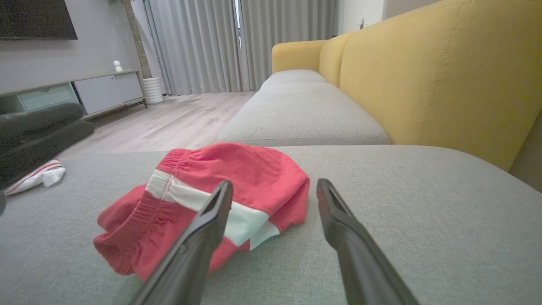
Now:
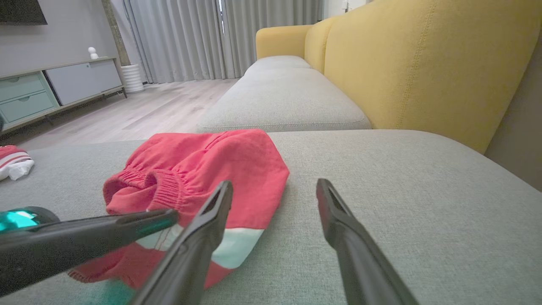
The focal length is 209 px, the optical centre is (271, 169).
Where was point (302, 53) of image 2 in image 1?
[317, 67]
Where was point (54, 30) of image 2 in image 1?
[83, 45]
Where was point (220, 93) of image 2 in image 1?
[236, 105]
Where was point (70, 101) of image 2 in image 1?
[94, 111]
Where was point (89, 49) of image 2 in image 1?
[115, 62]
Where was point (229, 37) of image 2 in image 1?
[245, 52]
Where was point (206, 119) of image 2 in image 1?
[225, 131]
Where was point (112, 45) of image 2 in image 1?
[136, 59]
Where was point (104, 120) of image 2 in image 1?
[126, 129]
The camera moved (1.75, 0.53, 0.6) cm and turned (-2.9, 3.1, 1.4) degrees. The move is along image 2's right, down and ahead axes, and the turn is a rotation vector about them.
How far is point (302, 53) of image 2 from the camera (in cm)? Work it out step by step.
Match in image 1: (317, 67)
Lens distortion: small
Corrected for the turn = (317, 67) rotated by (2.9, -3.1, -1.4) degrees = (304, 54)
Disparity in x = 304 − 302 = 2 px, too small to triangulate
Estimated depth ≈ 252.2 cm
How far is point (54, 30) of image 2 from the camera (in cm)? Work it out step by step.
Match in image 1: (83, 45)
Lens distortion: too large to triangulate
Estimated depth ≈ 205.3 cm
